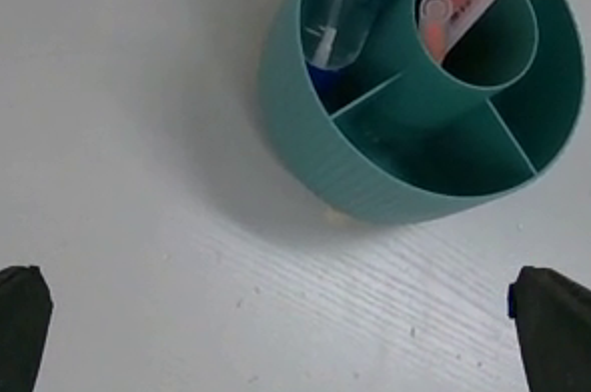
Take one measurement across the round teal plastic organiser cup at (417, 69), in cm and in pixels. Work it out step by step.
Actual span ≈ 16.5 cm
Opposite edges: (269, 140), (566, 0)
Span in pixels = sqrt((566 - 269)^2 + (140 - 0)^2) = 328 px
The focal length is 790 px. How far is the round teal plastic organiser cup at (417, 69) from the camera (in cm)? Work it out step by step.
Depth = focal length * actual span / span in pixels = 790 * 16.5 / 328 = 39.7 cm
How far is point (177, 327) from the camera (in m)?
0.39
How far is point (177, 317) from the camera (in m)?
0.40
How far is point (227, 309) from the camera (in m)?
0.40
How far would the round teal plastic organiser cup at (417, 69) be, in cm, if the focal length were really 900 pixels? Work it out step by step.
Depth = focal length * actual span / span in pixels = 900 * 16.5 / 328 = 45.3 cm
